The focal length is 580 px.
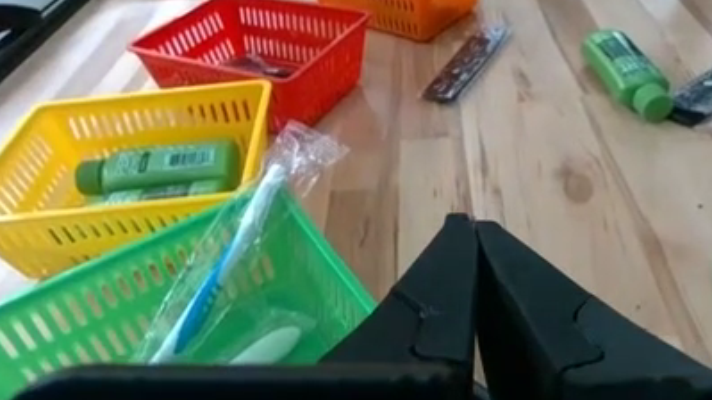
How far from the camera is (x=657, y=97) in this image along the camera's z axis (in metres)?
0.396

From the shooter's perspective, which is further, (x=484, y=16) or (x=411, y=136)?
(x=484, y=16)

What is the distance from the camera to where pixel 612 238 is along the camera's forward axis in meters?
0.332

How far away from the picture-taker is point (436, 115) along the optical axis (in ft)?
1.489

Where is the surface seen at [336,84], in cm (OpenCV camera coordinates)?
(-1.5, -9.5, 47.5)

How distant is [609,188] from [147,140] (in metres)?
0.325

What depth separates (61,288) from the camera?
28.5cm

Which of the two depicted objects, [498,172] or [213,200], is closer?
[213,200]

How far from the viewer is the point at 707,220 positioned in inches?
12.96

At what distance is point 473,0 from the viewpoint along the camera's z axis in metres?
0.580

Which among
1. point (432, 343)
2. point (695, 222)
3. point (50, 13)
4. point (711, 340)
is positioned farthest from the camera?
point (50, 13)

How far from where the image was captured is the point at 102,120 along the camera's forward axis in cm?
42.6

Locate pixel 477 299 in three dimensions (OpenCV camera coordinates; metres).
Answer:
(0.017, 0.014, 0.081)

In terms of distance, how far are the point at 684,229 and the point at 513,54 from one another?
0.807ft

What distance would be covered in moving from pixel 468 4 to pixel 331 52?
204 mm

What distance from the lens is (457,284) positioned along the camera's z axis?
0.255 feet

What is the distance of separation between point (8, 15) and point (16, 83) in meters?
0.100

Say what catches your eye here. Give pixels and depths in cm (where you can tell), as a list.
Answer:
- clear-wrapped tube [231,250]
- green basket [113,331]: 30.5 cm
